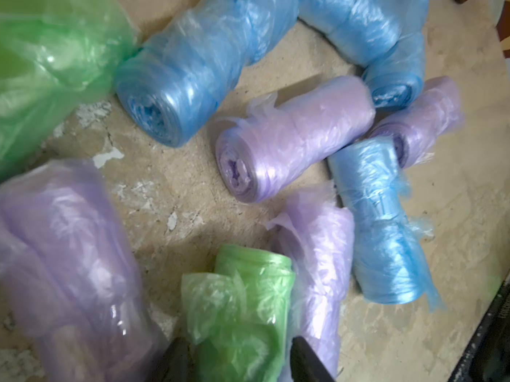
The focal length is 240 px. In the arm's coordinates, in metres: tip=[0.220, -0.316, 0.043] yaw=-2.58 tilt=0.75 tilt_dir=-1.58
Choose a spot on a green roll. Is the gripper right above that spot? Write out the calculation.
Green roll: pixel (238, 300)
Spot straight below the gripper: (242, 352)
Offset right in the image ~ -0.003 m
Offset up in the image ~ 0.018 m
Image right, in the arm's axes = (cos(yaw), sin(yaw)) = (cos(-2.58), sin(-2.58)) = (-0.846, -0.533)
Image up, in the arm's axes = (-sin(yaw), cos(yaw)) = (0.533, -0.846)
Move = offset right * image right + offset up * image up = -0.003 * (-0.846, -0.533) + 0.018 * (0.533, -0.846) = (0.012, -0.014) m
New position = tip + move = (0.220, -0.316) + (0.012, -0.014) = (0.232, -0.330) m
Distance to move = sqrt(0.012**2 + (-0.014)**2) = 0.018 m
Lined up (within 0.02 m)? 0.018 < 0.02, so yes
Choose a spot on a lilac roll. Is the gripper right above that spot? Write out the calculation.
Lilac roll: pixel (286, 136)
Spot straight below the gripper: (242, 352)
Offset right in the image ~ 0.022 m
Offset up in the image ~ 0.085 m
Image right, in the arm's axes = (cos(yaw), sin(yaw)) = (cos(-2.58), sin(-2.58)) = (-0.846, -0.533)
Image up, in the arm's axes = (-sin(yaw), cos(yaw)) = (0.533, -0.846)
Move = offset right * image right + offset up * image up = 0.022 * (-0.846, -0.533) + 0.085 * (0.533, -0.846) = (0.027, -0.084) m
New position = tip + move = (0.220, -0.316) + (0.027, -0.084) = (0.247, -0.400) m
Distance to move = sqrt(0.027**2 + (-0.084)**2) = 0.088 m
Lined up (within 0.02 m)? 0.088 >= 0.02, so no
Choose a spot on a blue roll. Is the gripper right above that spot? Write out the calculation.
Blue roll: pixel (175, 83)
Spot straight below the gripper: (242, 352)
Offset right in the image ~ -0.030 m
Offset up in the image ~ 0.093 m
Image right, in the arm's axes = (cos(yaw), sin(yaw)) = (cos(-2.58), sin(-2.58)) = (-0.846, -0.533)
Image up, in the arm's axes = (-sin(yaw), cos(yaw)) = (0.533, -0.846)
Move = offset right * image right + offset up * image up = -0.030 * (-0.846, -0.533) + 0.093 * (0.533, -0.846) = (0.075, -0.063) m
New position = tip + move = (0.220, -0.316) + (0.075, -0.063) = (0.295, -0.379) m
Distance to move = sqrt(0.075**2 + (-0.063)**2) = 0.098 m
Lined up (within 0.02 m)? 0.098 >= 0.02, so no
